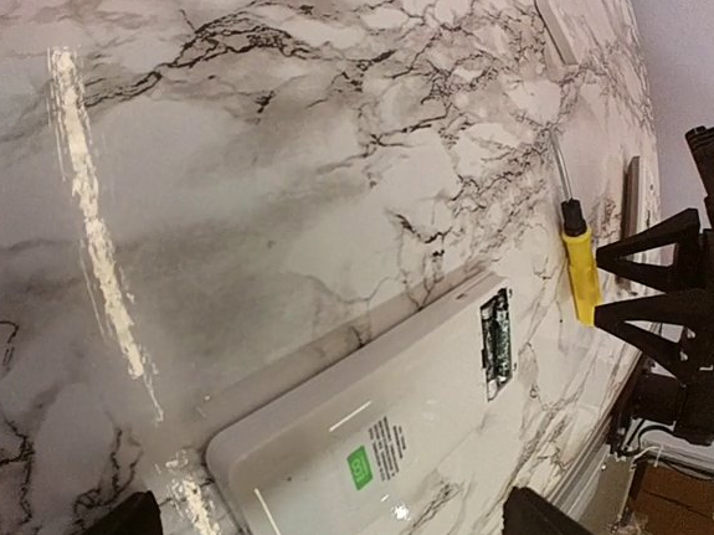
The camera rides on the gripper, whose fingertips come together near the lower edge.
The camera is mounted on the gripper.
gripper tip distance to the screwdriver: 8 in
